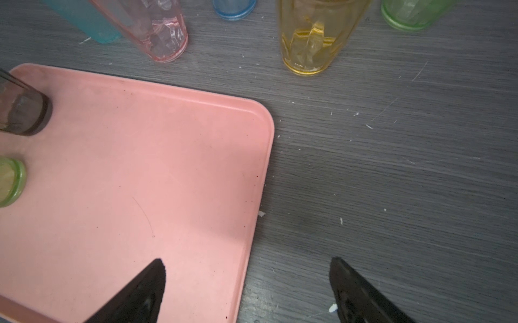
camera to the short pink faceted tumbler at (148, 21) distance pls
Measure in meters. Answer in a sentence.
It's roughly 0.185 metres from the lens.
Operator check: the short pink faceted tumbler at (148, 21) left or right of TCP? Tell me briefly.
My answer: left.
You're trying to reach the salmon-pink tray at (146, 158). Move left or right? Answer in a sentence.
Pretty sure it's left.
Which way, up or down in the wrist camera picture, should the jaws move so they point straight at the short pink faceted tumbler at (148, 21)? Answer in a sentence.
Go up.
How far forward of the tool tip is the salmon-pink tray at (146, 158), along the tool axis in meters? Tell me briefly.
0.132 metres.
